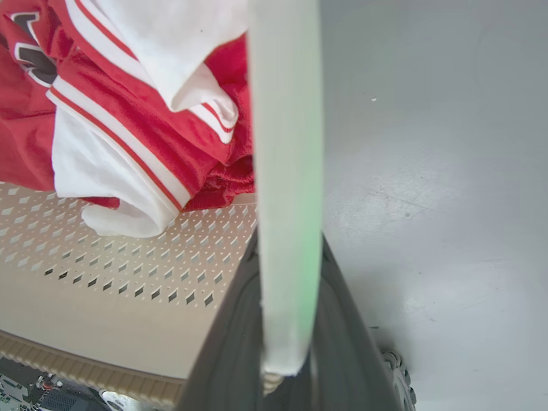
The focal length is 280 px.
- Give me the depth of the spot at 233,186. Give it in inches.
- approx. 8.9 in
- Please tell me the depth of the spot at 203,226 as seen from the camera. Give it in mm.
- approx. 229 mm
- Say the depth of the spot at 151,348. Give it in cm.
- approx. 14.9 cm
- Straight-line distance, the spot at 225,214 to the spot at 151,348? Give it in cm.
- approx. 11.2 cm
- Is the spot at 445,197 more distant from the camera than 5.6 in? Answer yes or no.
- yes
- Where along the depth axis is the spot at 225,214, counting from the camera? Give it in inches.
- approx. 9.2 in
